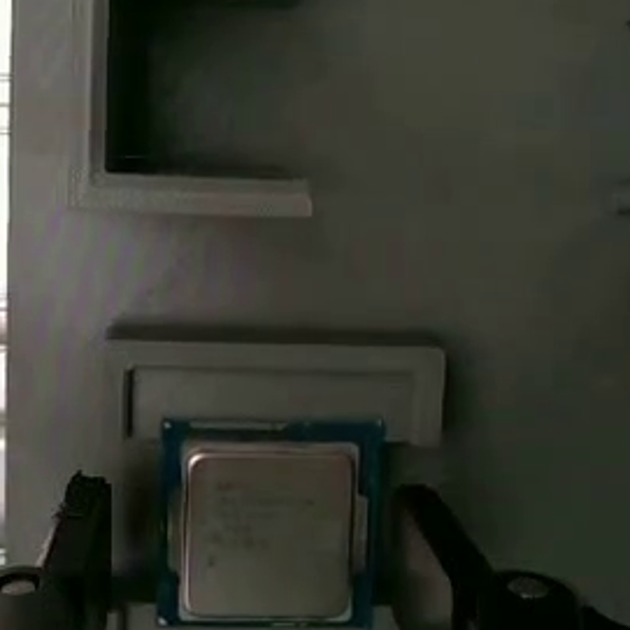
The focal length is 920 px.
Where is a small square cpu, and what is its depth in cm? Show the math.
Pixel: (268, 500)
Edge pixels: (162, 521), (376, 524)
Size in the image = √((376 - 162)² + (524 - 521)²) = 214 px
Physical size ≈ 3.6 cm
Distance from the camera = focal length × physical size / size in the image = 920 × 3.6 / 214 = 15.5 cm
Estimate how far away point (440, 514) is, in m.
0.141
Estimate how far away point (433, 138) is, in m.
0.162
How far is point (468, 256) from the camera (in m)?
0.165
